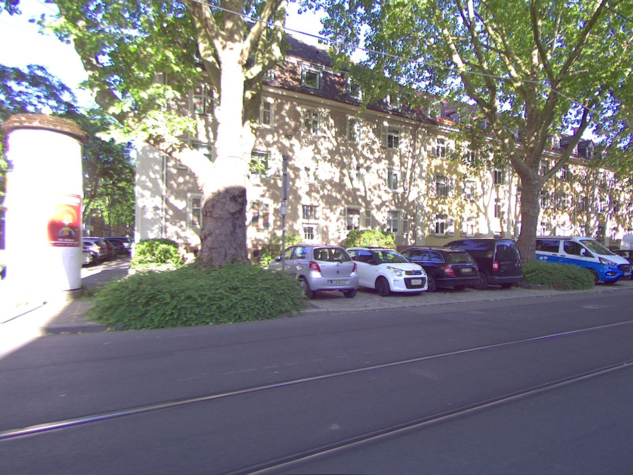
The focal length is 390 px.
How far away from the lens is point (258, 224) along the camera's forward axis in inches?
902

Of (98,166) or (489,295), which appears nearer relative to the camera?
(489,295)

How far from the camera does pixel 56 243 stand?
30.0ft

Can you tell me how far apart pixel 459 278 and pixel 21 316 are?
11219 millimetres

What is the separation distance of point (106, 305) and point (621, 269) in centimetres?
1874

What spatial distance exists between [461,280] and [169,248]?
40.5 feet

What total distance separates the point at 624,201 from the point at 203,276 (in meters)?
54.0

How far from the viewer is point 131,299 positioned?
7483 millimetres

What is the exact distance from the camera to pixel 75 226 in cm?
960

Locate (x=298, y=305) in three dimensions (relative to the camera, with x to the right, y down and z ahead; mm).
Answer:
(-405, 1487, 8841)

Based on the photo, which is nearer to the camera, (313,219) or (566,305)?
(566,305)

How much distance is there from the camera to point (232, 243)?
1013 centimetres

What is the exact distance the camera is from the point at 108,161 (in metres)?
30.0

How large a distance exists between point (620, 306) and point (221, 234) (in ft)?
33.3

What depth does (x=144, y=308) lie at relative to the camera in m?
7.52

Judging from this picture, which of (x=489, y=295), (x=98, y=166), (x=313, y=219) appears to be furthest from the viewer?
(x=98, y=166)

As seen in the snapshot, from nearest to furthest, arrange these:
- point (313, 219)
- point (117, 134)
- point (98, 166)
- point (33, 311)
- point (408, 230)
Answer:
point (33, 311), point (117, 134), point (313, 219), point (408, 230), point (98, 166)

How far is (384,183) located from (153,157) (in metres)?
15.0

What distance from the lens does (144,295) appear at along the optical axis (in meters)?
7.65

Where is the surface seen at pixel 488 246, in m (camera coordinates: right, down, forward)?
(6.12, 0.29, 13.66)

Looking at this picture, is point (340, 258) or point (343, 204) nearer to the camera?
point (340, 258)

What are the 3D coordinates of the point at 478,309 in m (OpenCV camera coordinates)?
(3.93, 1.68, 9.28)

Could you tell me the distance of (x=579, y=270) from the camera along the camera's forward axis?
1515 cm
